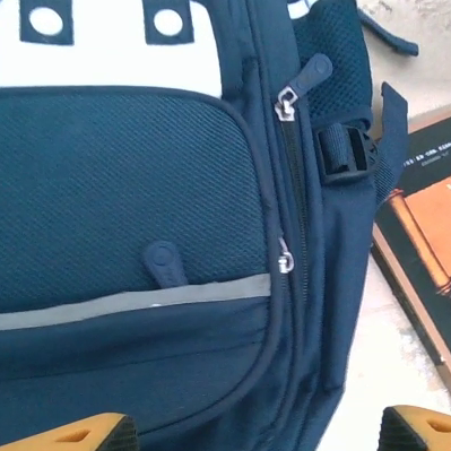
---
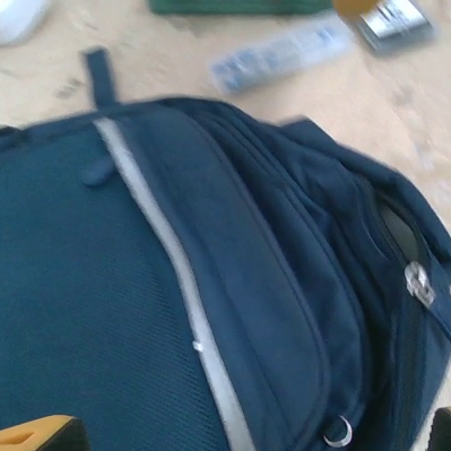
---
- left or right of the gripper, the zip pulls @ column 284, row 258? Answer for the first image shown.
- Right.
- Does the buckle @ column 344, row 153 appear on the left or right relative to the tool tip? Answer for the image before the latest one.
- Right.
